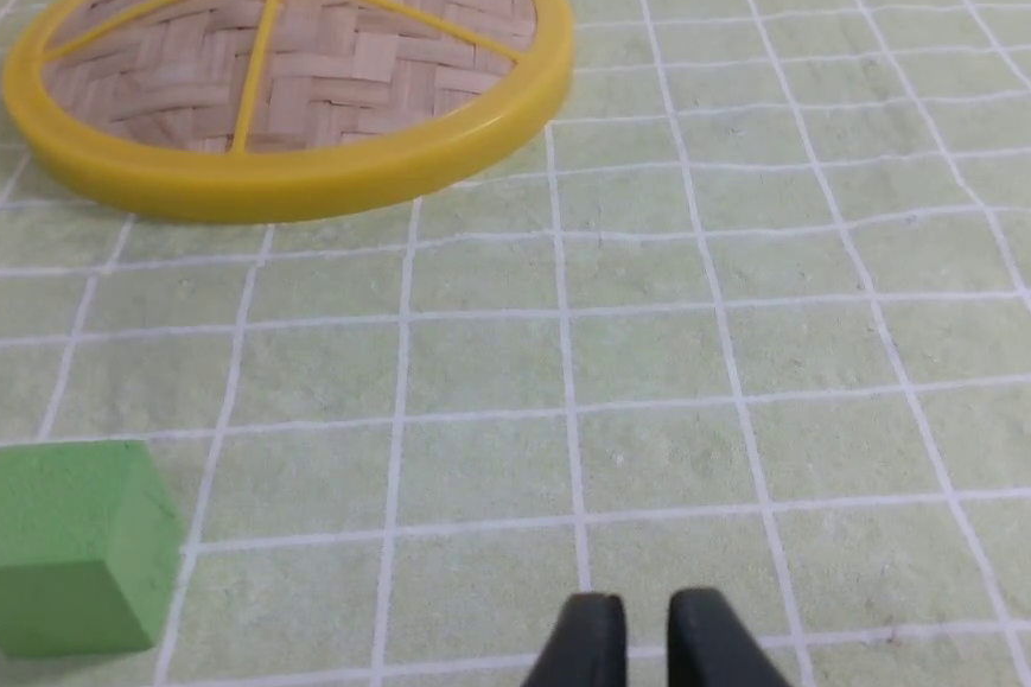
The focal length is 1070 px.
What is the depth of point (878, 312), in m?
0.333
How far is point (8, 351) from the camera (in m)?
0.323
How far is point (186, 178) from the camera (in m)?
0.365
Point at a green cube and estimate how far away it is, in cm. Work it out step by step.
Pixel: (61, 547)
Endpoints: (57, 443), (68, 655)
Span in the image = sqrt((68 - 57)**2 + (655 - 443)**2) = 212 px
Actual span ~ 4.8 cm
Depth = focal length * actual span / span in the image = 1070 * 4.8 / 212 = 24.2 cm
